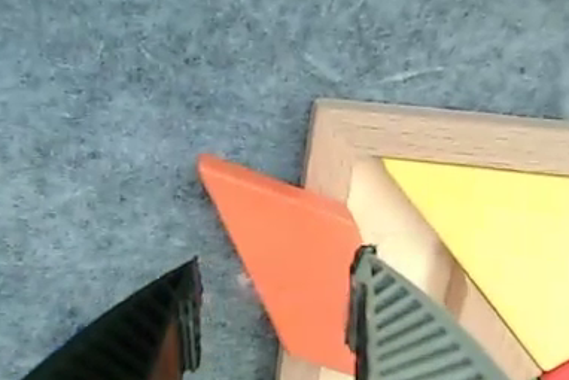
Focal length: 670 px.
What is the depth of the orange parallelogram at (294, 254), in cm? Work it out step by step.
Real size ≈ 2.7 cm
Edges: (248, 277), (355, 224)
Size in pixels = √((355 − 248)² + (277 − 224)²) = 119 px
Distance = focal length × real size / size in pixels = 670 × 2.7 / 119 = 15.2 cm
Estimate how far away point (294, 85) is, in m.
0.15
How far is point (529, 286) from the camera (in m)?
0.15
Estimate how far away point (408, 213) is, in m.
0.15
